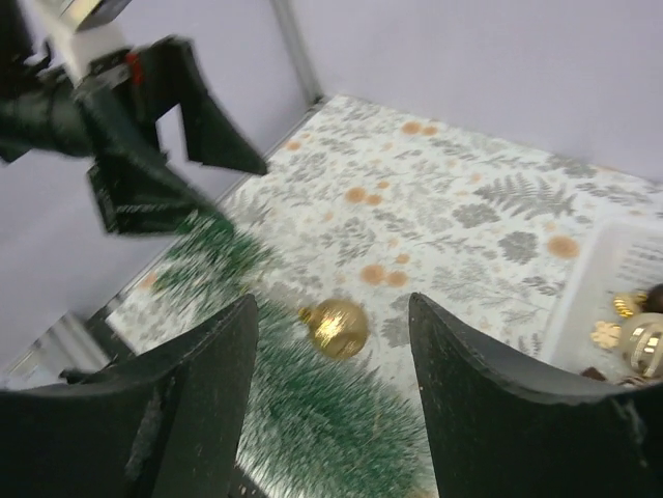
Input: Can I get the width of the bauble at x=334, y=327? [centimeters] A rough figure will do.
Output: 4
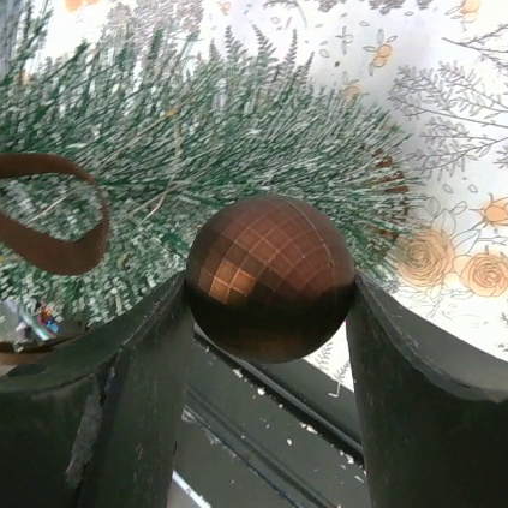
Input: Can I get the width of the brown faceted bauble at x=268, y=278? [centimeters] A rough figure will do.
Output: 5
